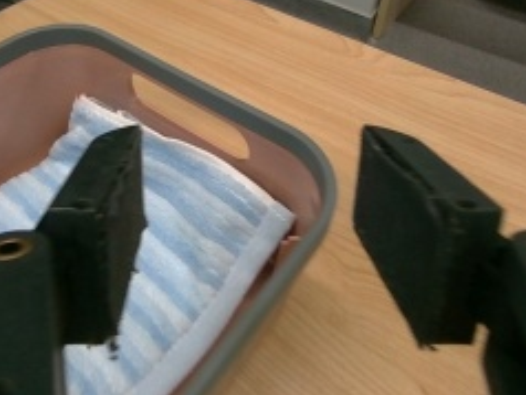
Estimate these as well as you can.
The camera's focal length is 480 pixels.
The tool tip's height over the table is 15 cm.
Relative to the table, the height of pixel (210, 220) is 4 cm.
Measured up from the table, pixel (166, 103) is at 5 cm.
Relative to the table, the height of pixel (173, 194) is 4 cm.
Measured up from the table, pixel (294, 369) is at 0 cm.
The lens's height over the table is 24 cm.
